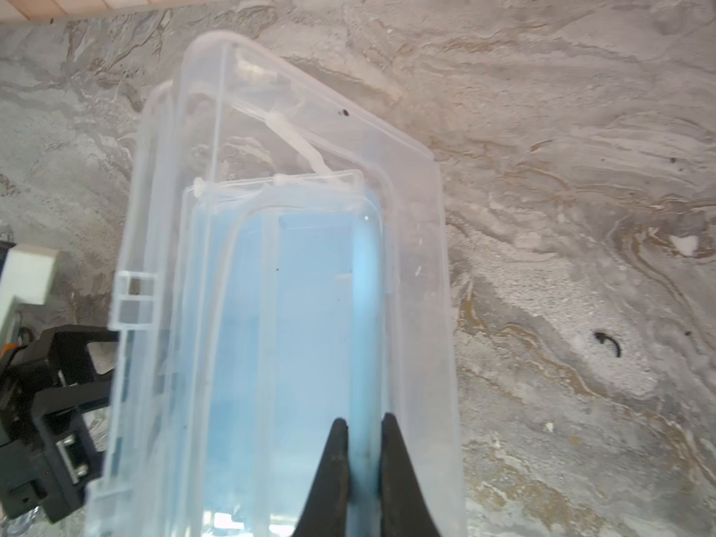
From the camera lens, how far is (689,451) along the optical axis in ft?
0.788

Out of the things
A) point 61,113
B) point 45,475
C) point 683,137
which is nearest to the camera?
point 45,475

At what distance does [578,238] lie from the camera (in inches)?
10.92

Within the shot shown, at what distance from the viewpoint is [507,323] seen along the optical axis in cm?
27.1

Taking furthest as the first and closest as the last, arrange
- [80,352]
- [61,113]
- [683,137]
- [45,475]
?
1. [61,113]
2. [683,137]
3. [80,352]
4. [45,475]

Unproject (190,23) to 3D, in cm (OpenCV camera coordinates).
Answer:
(-21.5, -29.6, 37.8)

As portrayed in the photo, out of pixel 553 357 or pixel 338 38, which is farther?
pixel 338 38

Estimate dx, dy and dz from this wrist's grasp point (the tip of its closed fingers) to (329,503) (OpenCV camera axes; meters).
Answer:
(-0.004, -0.003, -0.032)

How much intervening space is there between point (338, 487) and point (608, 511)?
0.295 m

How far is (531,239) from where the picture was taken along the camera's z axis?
282 millimetres

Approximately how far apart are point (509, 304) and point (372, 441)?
23.5 centimetres

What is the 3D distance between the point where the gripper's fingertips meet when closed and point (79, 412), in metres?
0.176

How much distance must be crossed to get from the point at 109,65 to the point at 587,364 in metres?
0.623

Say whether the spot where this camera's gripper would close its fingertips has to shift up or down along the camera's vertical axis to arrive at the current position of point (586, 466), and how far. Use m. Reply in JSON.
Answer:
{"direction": "down", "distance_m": 0.101}

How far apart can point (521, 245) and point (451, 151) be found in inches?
4.38

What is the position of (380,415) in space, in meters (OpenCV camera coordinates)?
(0.006, 0.038, 0.084)

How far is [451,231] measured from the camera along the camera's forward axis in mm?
292

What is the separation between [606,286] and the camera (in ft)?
0.878

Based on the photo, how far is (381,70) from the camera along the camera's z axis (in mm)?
333

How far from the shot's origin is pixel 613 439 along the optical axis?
0.247m

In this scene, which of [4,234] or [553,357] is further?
[4,234]

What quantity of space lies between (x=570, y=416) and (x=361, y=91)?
356 millimetres

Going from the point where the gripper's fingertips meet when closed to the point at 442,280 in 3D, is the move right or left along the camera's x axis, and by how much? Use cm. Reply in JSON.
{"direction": "right", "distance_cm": 8.1}

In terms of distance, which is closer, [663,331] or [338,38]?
[663,331]

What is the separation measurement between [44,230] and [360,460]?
467 mm

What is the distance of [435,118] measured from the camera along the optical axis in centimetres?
31.5

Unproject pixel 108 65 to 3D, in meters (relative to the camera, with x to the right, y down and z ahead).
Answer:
(-0.324, -0.249, 0.381)
